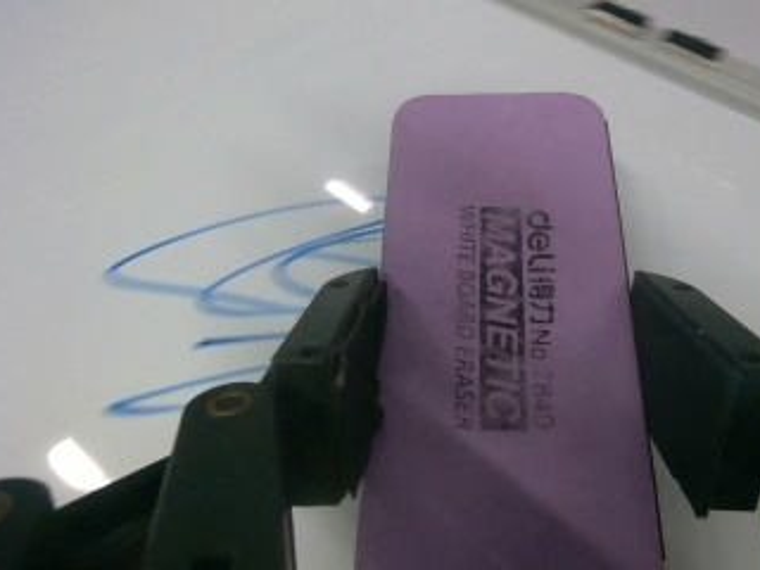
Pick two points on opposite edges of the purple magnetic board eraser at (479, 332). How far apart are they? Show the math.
True size ≈ 4.2 cm
Edges: (388, 332), (630, 332)
Size in the image = 630 - 388 = 242 px
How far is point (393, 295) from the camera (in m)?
0.092
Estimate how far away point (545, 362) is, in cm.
8.7
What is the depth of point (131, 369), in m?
0.127
